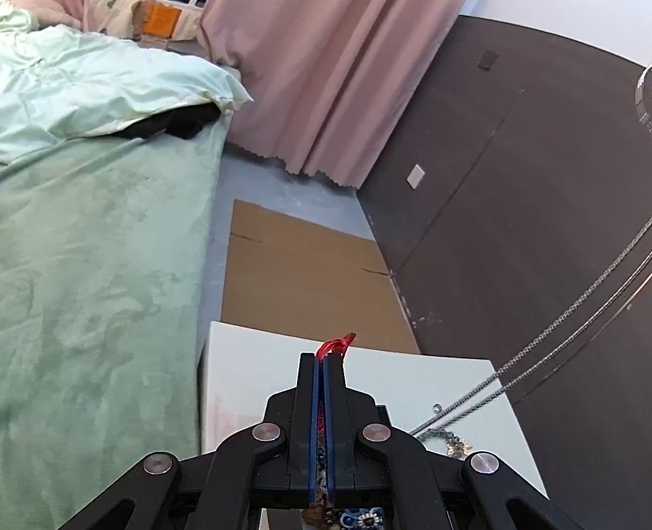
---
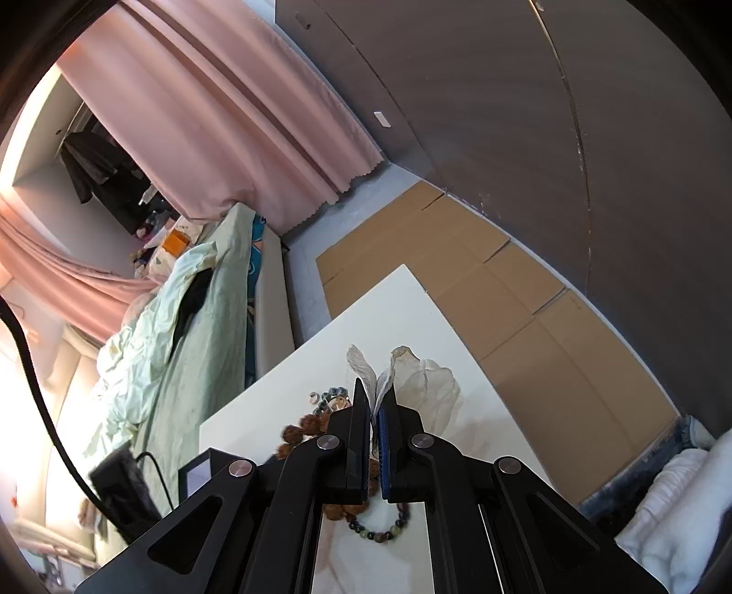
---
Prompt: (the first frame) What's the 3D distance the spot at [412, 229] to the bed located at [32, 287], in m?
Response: approximately 1.340 m

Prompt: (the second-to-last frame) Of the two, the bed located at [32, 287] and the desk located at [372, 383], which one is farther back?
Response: the desk

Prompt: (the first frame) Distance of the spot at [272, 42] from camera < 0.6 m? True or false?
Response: false

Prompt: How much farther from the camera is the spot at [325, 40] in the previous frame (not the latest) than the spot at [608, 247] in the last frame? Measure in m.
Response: 0.929 m

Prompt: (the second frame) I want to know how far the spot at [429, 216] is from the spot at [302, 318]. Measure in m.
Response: approximately 0.693 m

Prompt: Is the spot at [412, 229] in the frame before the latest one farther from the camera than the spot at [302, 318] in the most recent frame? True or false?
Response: true

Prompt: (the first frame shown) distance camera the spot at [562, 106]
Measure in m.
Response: approximately 0.816 m

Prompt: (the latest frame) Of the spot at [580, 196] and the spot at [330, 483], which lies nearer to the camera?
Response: the spot at [330, 483]

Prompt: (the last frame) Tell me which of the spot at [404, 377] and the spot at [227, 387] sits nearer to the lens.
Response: the spot at [404, 377]

